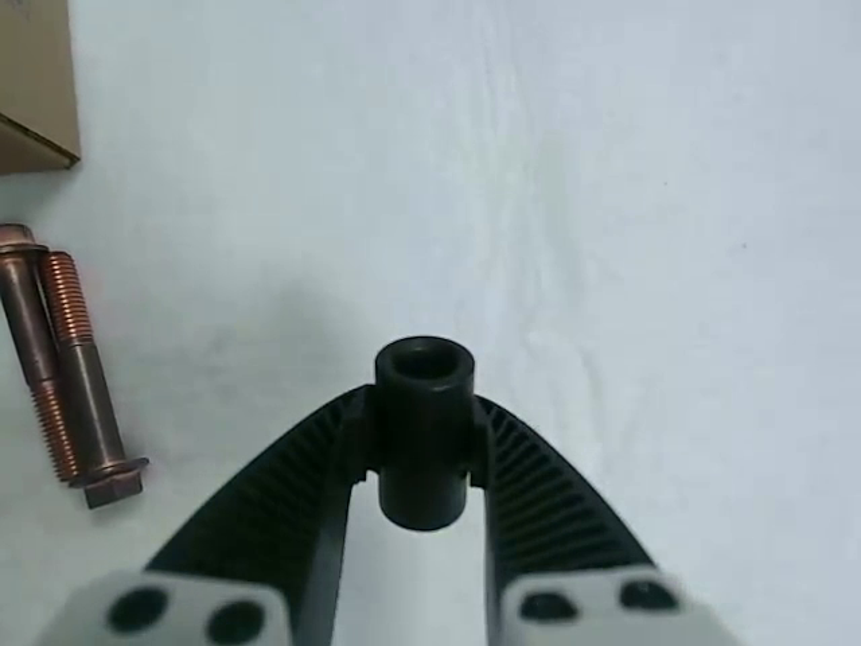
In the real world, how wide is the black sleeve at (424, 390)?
2.4 cm
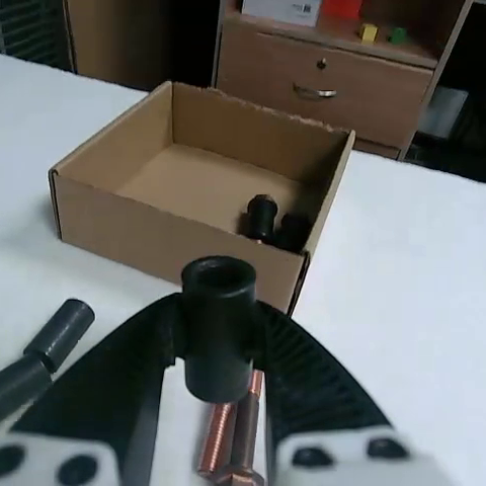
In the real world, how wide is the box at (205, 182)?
15.4 cm
